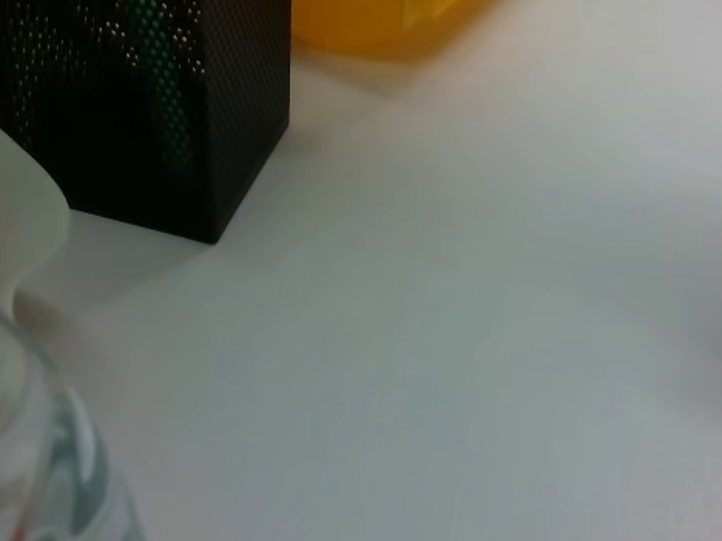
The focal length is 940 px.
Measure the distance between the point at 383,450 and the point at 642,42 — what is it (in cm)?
23.3

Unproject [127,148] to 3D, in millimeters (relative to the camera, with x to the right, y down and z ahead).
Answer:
(-69, -36, 272)

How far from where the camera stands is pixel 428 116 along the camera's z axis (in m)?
0.347

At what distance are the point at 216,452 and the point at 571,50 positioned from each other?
9.25 inches

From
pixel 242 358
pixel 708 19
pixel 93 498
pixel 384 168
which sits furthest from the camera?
pixel 708 19

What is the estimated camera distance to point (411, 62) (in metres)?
0.373

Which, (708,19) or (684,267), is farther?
(708,19)

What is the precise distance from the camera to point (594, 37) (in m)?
0.394

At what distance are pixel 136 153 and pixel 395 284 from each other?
8.6cm

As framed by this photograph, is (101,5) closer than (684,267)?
Yes

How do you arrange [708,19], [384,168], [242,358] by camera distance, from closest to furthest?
[242,358] < [384,168] < [708,19]

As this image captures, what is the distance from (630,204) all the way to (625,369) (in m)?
0.073

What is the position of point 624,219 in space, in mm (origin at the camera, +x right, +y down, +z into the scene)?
(85, -17, 312)

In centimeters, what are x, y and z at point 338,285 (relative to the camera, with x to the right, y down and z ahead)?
(-0.7, 0.5, 28.1)

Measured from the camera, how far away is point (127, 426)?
23.9cm

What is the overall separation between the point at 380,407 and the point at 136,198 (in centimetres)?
10.1

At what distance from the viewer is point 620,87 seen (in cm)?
36.8

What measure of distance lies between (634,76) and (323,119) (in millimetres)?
125

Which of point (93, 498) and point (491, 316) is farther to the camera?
point (491, 316)

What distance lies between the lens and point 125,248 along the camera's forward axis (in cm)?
28.6

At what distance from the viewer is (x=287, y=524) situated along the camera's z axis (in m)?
0.223

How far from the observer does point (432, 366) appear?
262 mm

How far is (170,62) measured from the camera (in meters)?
0.246
